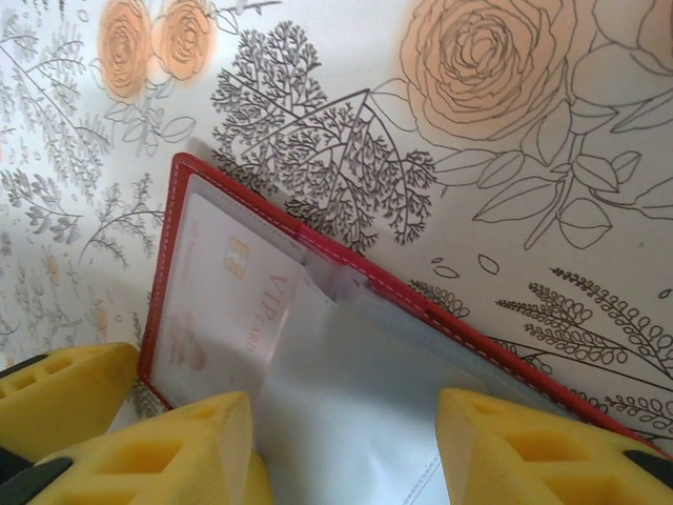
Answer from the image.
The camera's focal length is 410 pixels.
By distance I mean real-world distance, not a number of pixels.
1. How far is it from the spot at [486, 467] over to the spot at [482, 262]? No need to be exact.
The distance is about 4 cm.
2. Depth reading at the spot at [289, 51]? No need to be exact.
12 cm, roughly.
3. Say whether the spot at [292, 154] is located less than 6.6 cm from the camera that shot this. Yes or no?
No.
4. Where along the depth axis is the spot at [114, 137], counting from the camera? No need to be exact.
Approximately 18 cm.
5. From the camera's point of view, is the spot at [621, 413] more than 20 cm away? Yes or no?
No.
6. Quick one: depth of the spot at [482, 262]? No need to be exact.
Looks like 9 cm.
